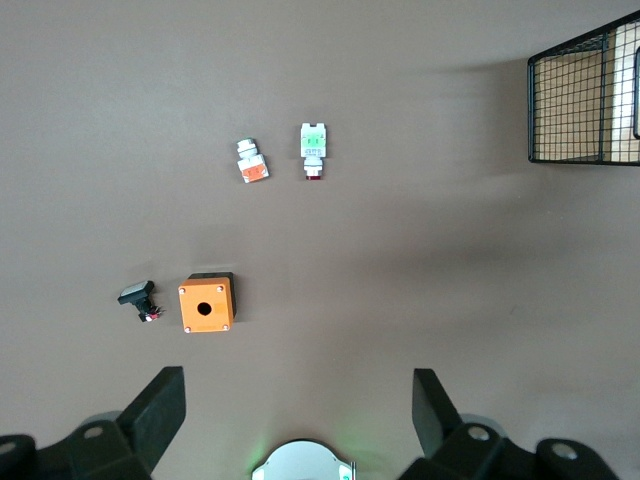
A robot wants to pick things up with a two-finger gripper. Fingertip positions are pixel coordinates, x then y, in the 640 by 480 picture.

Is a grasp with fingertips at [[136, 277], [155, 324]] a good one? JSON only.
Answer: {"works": true}

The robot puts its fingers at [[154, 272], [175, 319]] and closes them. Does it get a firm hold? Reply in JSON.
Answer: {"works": false, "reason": "misses"}

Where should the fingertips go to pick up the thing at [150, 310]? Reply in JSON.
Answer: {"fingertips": [[116, 296], [159, 289]]}

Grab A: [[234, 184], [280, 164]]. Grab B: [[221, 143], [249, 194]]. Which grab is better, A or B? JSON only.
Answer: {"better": "A", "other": "slips"}

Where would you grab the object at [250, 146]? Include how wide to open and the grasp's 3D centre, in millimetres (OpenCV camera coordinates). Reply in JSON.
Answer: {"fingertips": [[234, 165], [270, 154]], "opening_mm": 58, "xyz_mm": [-109, -130, 597]}

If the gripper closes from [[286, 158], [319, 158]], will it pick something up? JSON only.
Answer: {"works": false, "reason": "finger_hits_object"}

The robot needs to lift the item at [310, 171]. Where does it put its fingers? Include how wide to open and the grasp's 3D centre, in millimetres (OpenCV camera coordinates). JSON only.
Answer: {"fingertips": [[295, 150], [331, 151]], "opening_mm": 55, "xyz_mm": [-15, -144, 597]}

